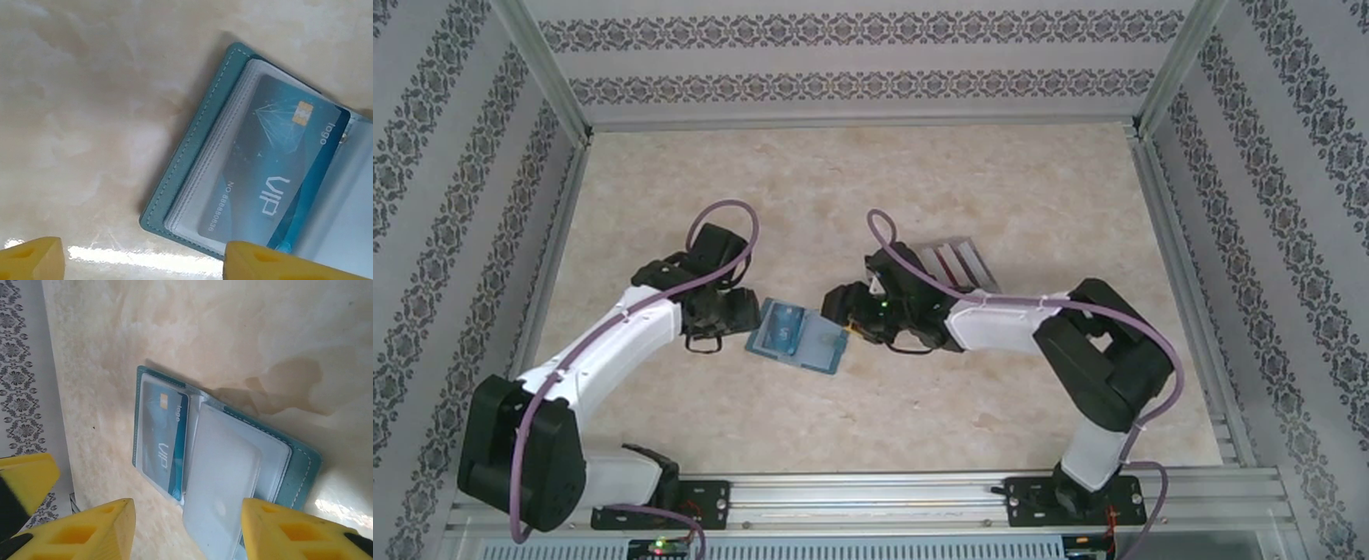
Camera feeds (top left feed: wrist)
> Do I correct left or right to get aligned with the blue credit card at (280, 167)? Reply in plain English.
The blue credit card at (280, 167) is positioned to the gripper's right.
> How far in the gripper's pointing direction does the blue credit card at (280, 167) lie beyond the fingertips? In centimeters, please. Round it. Reply in plain English.
Along where the gripper points, the separation between its tips and the blue credit card at (280, 167) is 7 cm.
> How far do I need to slide sideways to line up with the card holder at (190, 142)? In centimeters, please. Round it. Reply in plain English.
The lateral move that lines the hand up with the card holder at (190, 142) is 2 cm to the right.
> how much further forward from the gripper tips to the card holder at (190, 142)
In centimeters, please. Round it. Reply in plain English.
The along-axis distance from the fingertips to the card holder at (190, 142) works out to 7 cm.
